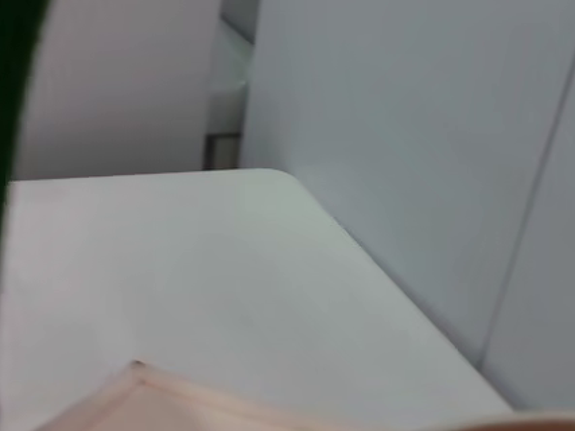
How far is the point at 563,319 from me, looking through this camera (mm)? ~447 millimetres
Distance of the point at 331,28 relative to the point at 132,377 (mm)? ~322 millimetres
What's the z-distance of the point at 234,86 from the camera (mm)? ~813 millimetres
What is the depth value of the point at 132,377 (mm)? ~470 millimetres
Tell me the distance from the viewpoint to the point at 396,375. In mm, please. ~497 millimetres
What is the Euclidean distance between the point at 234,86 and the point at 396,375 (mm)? ~405 millimetres
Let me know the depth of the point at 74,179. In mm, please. ~684 millimetres
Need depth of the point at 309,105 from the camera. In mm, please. ~692 millimetres
